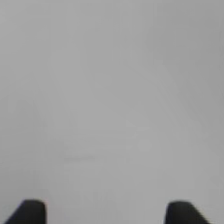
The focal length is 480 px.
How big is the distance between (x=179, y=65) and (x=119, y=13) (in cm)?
10.3

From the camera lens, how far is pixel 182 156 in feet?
1.368

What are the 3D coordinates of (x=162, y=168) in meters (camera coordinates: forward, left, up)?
(0.408, -0.043, -0.048)

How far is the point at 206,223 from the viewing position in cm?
10.3

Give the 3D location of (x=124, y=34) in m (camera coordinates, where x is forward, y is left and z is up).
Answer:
(0.519, -0.014, 0.085)

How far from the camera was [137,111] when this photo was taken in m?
0.449

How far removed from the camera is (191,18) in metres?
0.539

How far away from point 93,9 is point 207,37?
13.3 centimetres

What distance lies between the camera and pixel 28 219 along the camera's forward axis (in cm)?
10.3

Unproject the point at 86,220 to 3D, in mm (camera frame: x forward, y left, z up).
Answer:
(375, 20, -85)

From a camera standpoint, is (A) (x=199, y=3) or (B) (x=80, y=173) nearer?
(B) (x=80, y=173)

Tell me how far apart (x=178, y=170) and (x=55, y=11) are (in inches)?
9.64

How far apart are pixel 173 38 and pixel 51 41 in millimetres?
131

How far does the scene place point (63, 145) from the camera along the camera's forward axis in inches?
16.59

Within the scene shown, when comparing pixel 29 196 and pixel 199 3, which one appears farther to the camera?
pixel 199 3

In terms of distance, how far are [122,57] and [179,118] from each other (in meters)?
0.095

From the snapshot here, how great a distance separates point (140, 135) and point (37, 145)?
0.092 m

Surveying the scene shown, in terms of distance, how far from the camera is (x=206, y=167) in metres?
0.410

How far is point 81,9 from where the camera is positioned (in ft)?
1.793

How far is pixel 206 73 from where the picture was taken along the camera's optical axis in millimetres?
483
